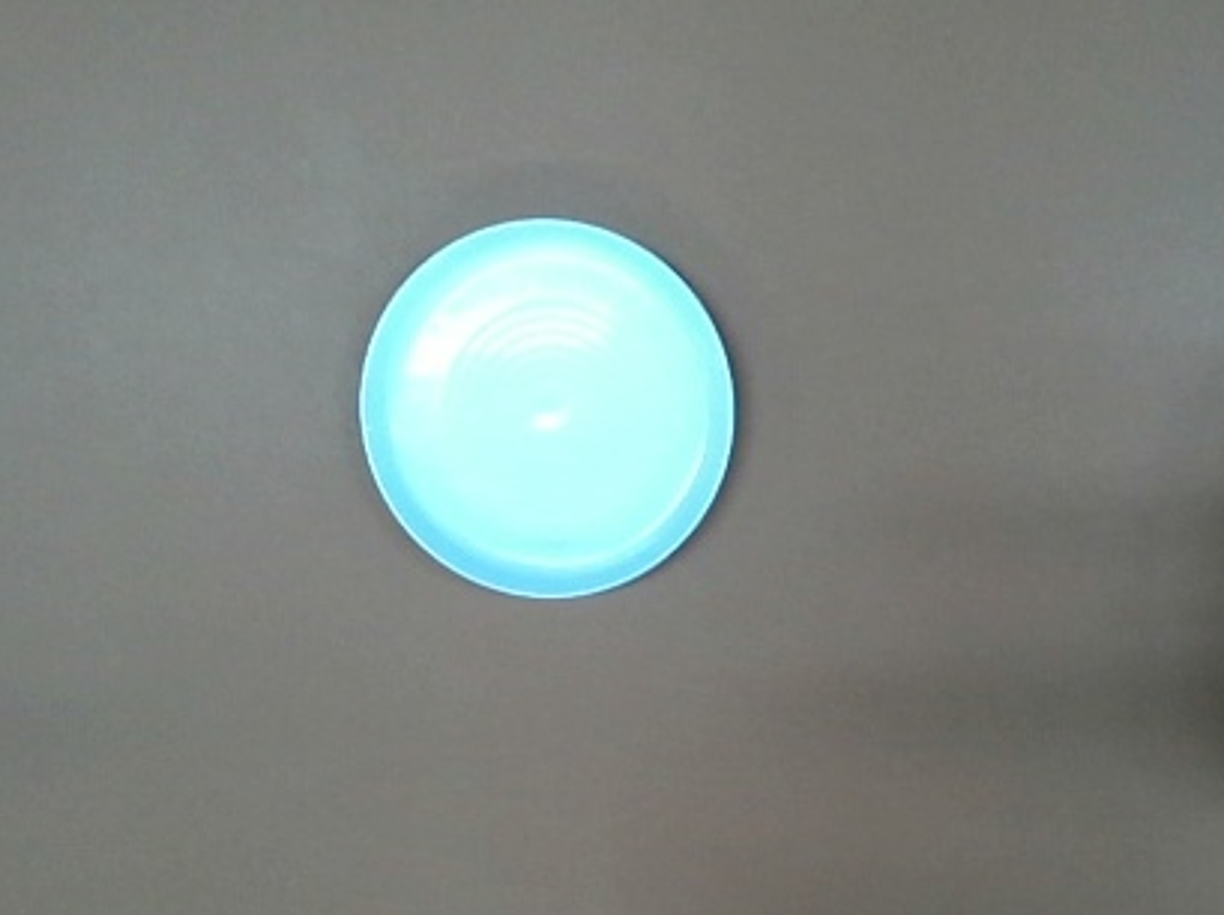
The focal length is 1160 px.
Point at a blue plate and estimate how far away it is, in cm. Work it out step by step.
Location: (546, 372)
Endpoints: (547, 219), (547, 596)
Apparent size = 596 - 219 = 377 px
Physical size ~ 18.6 cm
Depth = focal length * physical size / apparent size = 1160 * 18.6 / 377 = 57.2 cm
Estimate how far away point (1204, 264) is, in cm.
57.4
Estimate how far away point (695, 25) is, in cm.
55.8
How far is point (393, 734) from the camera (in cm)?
62.4
